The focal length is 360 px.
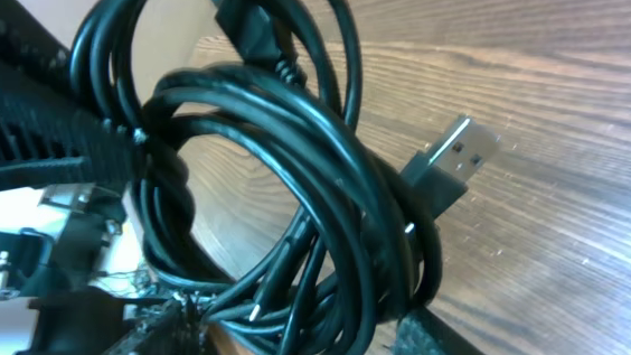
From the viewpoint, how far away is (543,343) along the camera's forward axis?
0.195 meters

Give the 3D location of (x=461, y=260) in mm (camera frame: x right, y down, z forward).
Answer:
(95, 54, 240)

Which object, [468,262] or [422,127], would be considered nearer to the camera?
[468,262]

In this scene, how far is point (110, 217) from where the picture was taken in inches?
141.14

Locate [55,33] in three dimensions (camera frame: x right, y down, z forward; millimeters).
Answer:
(-500, -278, 677)

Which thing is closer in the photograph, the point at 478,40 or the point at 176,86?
the point at 176,86

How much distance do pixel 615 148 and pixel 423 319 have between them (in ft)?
0.631

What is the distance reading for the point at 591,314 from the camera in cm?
18.6

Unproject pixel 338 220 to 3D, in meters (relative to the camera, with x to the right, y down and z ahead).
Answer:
(0.006, 0.010, 0.090)

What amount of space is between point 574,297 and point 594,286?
11 mm

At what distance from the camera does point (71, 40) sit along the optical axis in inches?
27.25

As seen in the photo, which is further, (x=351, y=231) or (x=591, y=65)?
(x=591, y=65)

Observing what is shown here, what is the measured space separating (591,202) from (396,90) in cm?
17.8

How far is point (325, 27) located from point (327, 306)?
41.6 centimetres

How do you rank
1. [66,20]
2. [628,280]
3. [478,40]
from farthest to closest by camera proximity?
[66,20] → [478,40] → [628,280]

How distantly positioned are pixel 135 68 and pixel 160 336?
2.776ft

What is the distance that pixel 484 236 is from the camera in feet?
0.769

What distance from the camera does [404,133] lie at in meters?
0.309

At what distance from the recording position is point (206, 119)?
0.094m

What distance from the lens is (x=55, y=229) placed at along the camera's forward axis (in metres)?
3.358

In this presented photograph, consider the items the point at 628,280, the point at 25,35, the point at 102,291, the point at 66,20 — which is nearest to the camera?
the point at 25,35

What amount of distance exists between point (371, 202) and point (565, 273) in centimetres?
17.3

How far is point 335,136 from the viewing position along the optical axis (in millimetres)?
85
